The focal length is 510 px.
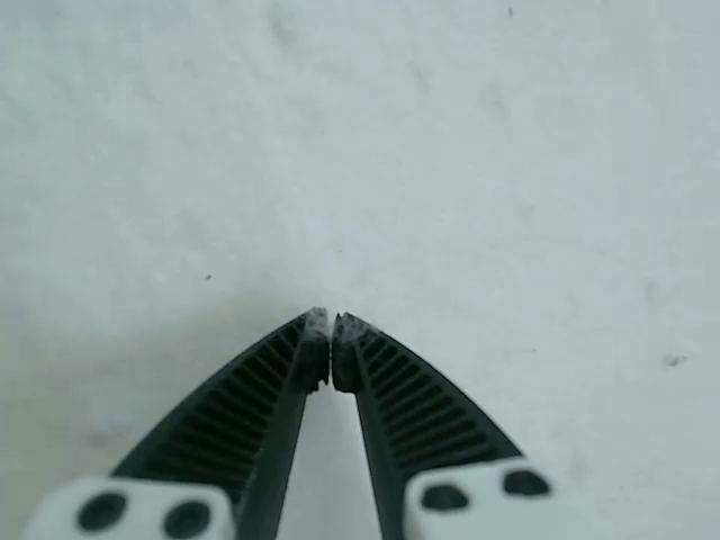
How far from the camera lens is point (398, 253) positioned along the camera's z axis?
16.5 cm

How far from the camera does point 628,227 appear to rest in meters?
0.177

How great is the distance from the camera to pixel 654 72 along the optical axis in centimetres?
18.1

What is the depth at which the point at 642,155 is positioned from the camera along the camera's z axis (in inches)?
7.04

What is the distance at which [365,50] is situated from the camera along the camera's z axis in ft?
0.551

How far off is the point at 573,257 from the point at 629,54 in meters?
0.075

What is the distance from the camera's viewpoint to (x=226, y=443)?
0.299 feet

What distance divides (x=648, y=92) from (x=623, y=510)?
0.471 feet

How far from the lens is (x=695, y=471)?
176mm

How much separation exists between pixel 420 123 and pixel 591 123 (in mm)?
60

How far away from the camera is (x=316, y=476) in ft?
0.519

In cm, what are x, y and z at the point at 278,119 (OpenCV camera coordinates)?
(-2.4, -4.5, 16.3)

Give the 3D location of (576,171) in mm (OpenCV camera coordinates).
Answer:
(76, -31, 175)

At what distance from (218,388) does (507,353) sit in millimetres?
102

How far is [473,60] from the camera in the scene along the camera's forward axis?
17.3 cm

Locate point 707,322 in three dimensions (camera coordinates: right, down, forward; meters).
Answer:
(0.123, 0.021, 0.178)

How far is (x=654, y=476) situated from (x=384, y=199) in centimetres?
13.1

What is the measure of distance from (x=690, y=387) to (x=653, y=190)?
69mm
